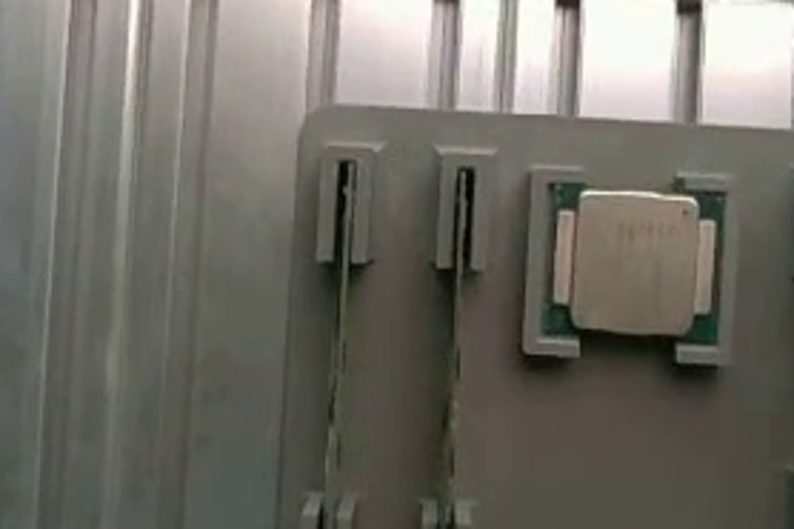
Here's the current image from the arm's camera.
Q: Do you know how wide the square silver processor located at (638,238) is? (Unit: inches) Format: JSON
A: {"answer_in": 1.5}
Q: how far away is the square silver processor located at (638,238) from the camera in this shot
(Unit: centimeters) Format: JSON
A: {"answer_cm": 34.5}
